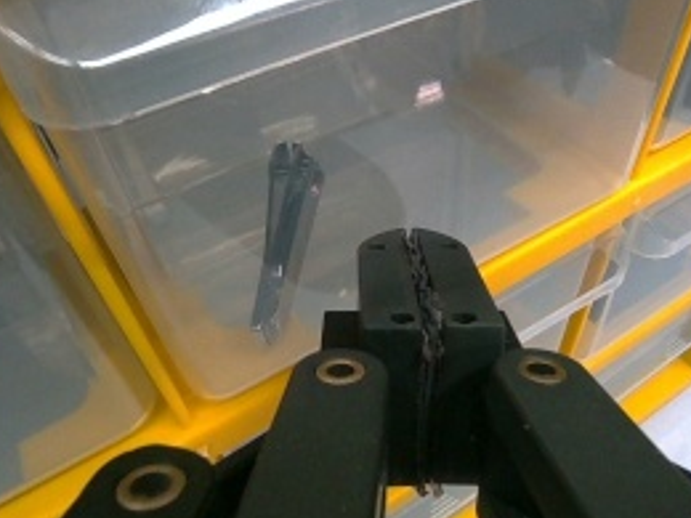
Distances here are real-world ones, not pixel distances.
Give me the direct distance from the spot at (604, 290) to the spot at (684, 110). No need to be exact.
Measured in 3D, the distance from the spot at (604, 290) to the spot at (684, 110) is 53 mm.
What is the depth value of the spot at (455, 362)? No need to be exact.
The range from the camera to the spot at (455, 362) is 82 mm.
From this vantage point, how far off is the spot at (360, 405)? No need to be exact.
The spot at (360, 405) appears at a camera distance of 69 mm.
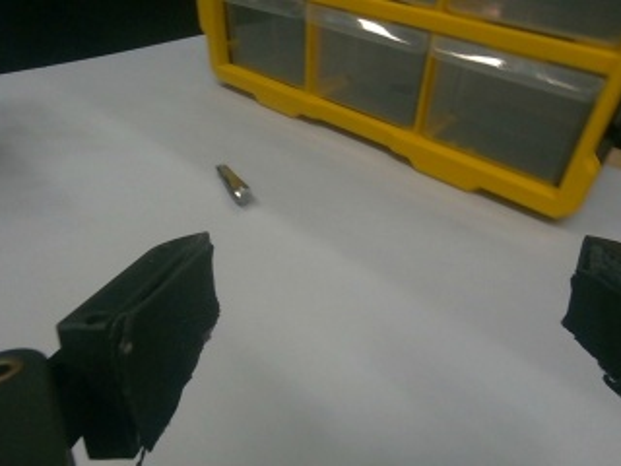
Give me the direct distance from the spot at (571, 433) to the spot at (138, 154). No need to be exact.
Measured in 3D, the distance from the spot at (571, 433) to the spot at (138, 154) is 352 mm.
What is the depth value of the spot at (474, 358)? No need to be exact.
The range from the camera to the spot at (474, 358) is 207 mm.
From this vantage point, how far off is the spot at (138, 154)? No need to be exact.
The spot at (138, 154) appears at a camera distance of 361 mm.
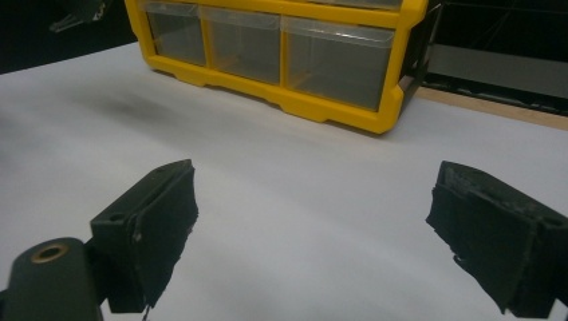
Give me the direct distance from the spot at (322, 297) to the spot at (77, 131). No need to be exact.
Measured in 3D, the distance from the spot at (322, 297) to the spot at (77, 131) is 308 mm.
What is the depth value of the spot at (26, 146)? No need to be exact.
The range from the camera to the spot at (26, 146) is 290 mm.
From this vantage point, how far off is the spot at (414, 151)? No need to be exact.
The spot at (414, 151) appears at a camera distance of 287 mm.
